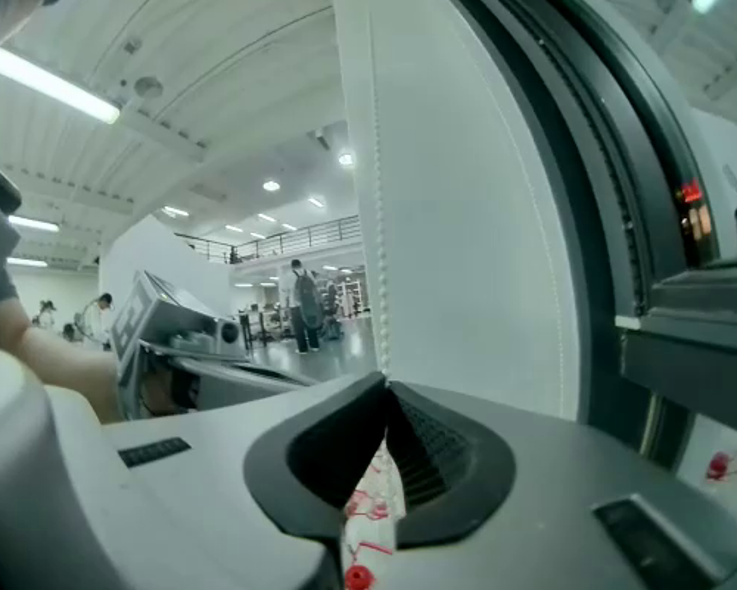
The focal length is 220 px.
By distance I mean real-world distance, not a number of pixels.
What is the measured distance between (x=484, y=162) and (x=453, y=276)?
5.72 inches

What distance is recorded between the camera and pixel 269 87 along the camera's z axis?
1.212 m

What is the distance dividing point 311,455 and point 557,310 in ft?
0.890

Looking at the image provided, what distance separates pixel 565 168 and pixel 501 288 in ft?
0.528

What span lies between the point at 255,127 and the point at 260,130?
0.196 feet

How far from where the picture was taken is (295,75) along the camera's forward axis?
3.779 ft

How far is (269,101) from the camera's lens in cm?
134.4

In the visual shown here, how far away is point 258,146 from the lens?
1.621 metres

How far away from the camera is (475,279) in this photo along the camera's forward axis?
0.232 meters

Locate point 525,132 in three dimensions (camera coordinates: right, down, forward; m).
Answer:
(0.194, -0.200, 0.194)

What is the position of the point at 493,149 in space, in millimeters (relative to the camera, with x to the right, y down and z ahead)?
(152, -177, 214)

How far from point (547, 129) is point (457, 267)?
0.684 feet

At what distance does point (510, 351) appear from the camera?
226mm

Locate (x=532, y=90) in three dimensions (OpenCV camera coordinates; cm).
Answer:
(20.5, -25.5, 16.8)

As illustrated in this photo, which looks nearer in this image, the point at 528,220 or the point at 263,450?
the point at 263,450

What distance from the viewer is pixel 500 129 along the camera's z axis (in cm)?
20.6

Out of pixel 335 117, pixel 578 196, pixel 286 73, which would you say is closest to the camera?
pixel 578 196

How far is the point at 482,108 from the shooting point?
207mm

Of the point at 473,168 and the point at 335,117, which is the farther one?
the point at 335,117

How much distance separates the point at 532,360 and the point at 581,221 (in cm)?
16.8

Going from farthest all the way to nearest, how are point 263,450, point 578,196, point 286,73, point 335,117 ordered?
point 335,117, point 286,73, point 578,196, point 263,450

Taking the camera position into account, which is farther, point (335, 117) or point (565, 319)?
point (335, 117)

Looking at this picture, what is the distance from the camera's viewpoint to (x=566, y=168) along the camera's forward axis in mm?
171
